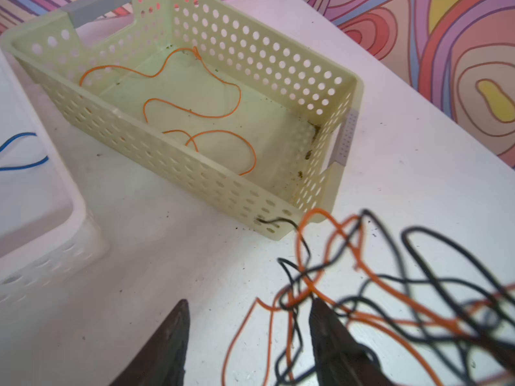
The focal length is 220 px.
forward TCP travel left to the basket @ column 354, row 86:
22cm
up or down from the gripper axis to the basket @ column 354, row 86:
up
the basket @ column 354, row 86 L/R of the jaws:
right
